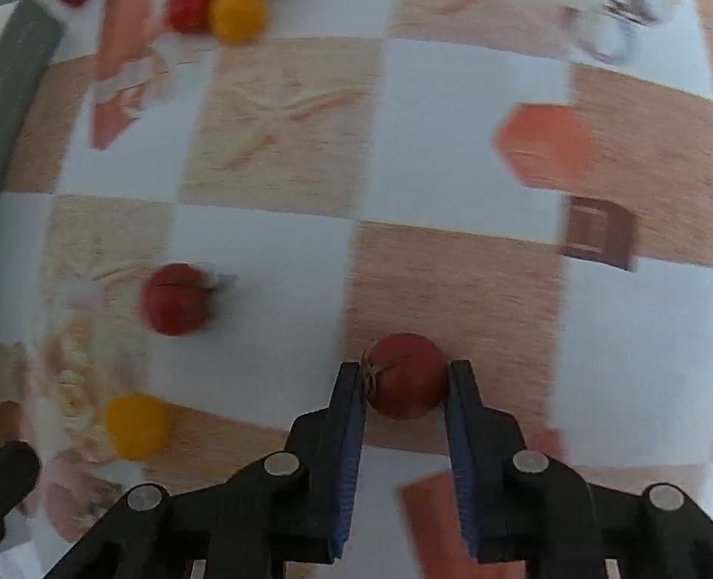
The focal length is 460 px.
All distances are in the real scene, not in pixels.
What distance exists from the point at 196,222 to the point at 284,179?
33 millimetres

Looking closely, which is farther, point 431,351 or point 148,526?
point 431,351

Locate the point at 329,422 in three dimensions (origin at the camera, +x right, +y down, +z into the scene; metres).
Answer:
(-0.006, 0.027, 0.089)

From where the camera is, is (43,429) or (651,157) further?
(43,429)

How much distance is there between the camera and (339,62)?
141 mm

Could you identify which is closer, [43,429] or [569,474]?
[569,474]

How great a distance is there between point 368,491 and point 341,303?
5.7 centimetres

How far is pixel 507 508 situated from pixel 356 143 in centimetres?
11.1

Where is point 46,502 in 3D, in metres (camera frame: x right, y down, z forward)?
(-0.133, 0.091, 0.144)

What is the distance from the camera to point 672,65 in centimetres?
12.3

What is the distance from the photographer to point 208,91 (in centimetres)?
14.8

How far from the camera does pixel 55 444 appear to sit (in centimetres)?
14.5

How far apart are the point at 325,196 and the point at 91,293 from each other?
0.094m

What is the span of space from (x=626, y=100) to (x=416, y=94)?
73 mm

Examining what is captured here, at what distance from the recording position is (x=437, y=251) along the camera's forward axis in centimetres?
13.1

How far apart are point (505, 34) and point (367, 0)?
2.04 inches

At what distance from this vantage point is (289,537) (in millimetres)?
65

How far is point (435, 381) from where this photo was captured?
11.2 cm

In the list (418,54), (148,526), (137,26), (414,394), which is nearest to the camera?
(148,526)

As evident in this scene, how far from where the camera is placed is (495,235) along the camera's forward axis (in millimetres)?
129

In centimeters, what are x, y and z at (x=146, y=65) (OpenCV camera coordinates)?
(-8.8, -8.8, 15.5)

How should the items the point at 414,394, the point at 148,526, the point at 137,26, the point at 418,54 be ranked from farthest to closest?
the point at 137,26, the point at 418,54, the point at 414,394, the point at 148,526

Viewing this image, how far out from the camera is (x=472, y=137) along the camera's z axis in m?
0.132
